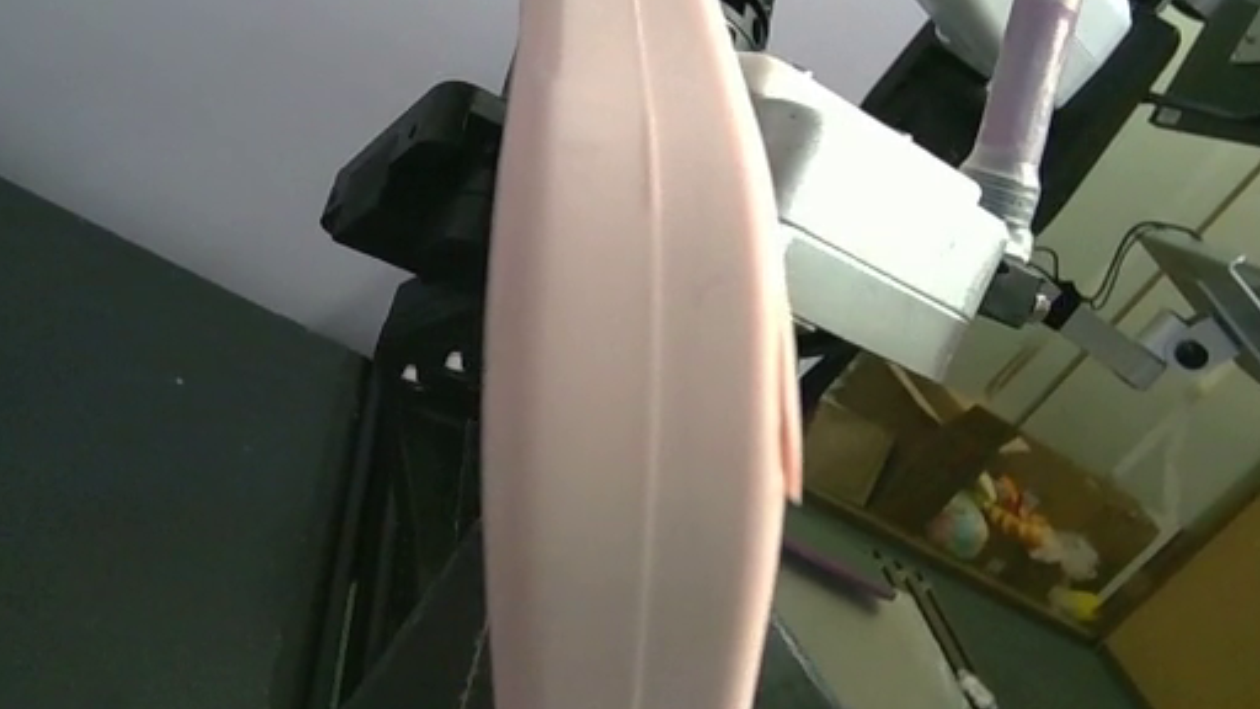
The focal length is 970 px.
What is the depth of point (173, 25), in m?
0.646
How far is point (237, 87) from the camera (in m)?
0.668
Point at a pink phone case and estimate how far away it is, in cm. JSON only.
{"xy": [638, 380], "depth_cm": 5.4}
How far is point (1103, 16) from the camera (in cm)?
38.3
